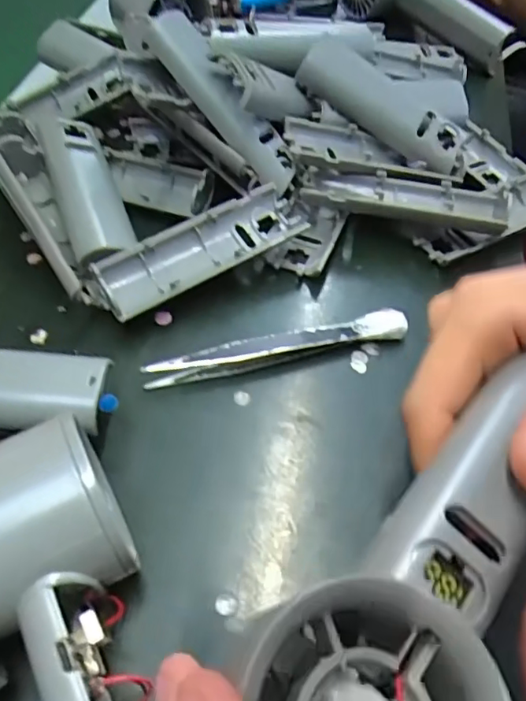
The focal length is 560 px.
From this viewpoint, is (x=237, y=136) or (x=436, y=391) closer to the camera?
(x=436, y=391)

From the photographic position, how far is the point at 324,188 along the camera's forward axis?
1.036 feet

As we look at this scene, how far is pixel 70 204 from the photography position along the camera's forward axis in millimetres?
291

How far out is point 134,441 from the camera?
23.9cm

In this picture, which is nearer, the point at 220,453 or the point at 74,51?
the point at 220,453

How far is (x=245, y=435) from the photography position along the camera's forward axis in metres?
0.238

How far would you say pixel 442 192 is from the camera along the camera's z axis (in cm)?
30.9

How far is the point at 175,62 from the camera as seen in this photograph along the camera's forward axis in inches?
11.30

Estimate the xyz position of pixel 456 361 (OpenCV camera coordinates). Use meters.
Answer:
(0.061, 0.003, 0.178)

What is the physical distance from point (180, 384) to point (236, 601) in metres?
0.095

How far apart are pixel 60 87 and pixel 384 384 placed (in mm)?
270

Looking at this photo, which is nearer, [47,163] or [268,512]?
[268,512]

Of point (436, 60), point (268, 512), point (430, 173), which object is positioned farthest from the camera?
point (436, 60)

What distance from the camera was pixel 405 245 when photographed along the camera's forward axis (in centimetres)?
30.9

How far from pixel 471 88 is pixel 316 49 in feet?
0.490

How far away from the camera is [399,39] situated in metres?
0.411

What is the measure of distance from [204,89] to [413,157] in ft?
0.407

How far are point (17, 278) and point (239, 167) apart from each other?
0.130 m

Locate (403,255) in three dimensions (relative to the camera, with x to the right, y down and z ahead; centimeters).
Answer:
(7.7, -5.2, 30.6)

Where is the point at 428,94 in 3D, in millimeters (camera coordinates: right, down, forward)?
(104, -160, 351)

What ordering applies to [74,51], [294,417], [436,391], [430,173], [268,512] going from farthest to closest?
[74,51] > [430,173] > [294,417] > [268,512] > [436,391]

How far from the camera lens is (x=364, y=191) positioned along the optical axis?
0.306 m

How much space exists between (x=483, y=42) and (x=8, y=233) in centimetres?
36.0
